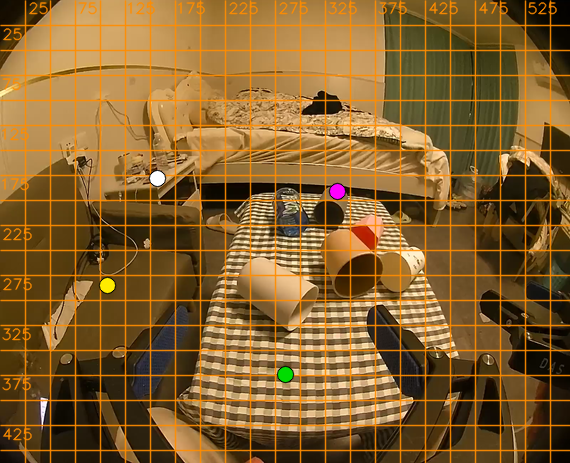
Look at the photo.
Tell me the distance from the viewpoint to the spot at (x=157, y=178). 90.8 cm.
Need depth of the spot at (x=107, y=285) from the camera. 58.1 cm.
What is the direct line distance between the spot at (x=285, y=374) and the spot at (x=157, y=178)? 100.9 cm.
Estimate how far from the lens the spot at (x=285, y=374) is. 23.7 cm.
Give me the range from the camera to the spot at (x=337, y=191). 50.2 cm.
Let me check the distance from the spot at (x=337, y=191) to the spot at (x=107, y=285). 78.3 cm.
